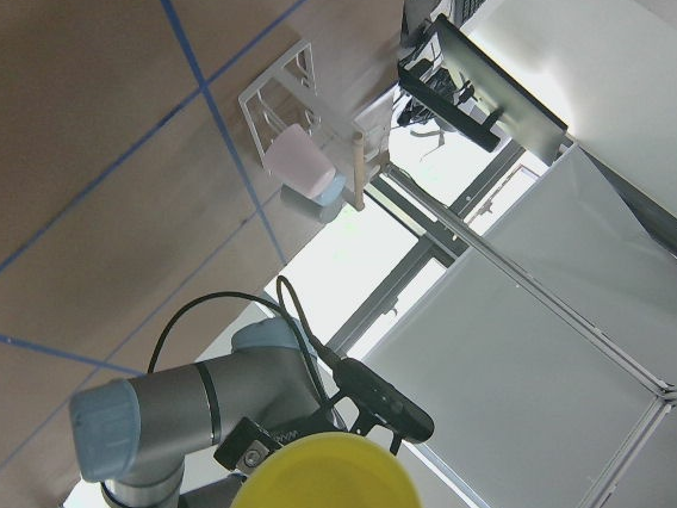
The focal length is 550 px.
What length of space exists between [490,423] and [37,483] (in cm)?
191.5

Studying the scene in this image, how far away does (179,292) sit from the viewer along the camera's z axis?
1.054 meters

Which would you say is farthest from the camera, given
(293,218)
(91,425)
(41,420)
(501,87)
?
(293,218)

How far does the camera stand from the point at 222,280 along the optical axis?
1.179 m

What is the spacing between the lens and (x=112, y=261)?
80.1 centimetres

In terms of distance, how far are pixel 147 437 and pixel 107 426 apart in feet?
0.110

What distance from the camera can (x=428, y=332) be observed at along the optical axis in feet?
8.634

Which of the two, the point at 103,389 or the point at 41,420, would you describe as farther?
the point at 41,420

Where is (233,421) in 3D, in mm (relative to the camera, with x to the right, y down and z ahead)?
(-98, 156, 519)

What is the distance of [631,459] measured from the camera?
1.261m

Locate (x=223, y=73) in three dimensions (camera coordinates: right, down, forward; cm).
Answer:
(-14.5, -22.8, 70.3)

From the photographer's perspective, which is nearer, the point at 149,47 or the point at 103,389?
the point at 103,389

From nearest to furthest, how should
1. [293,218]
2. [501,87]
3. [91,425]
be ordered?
1. [91,425]
2. [501,87]
3. [293,218]

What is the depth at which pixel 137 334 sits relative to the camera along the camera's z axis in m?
1.034

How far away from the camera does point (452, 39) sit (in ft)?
3.436

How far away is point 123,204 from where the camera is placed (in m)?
0.729

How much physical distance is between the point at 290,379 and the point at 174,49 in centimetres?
37.8

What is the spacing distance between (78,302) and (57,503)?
77.6 centimetres

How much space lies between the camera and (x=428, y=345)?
261.6cm

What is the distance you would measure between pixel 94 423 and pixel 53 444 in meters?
0.720

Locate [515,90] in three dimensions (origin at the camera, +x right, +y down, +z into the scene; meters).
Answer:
(0.320, -0.296, 0.993)

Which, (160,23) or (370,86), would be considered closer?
(160,23)

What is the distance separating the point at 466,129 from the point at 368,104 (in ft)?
0.849
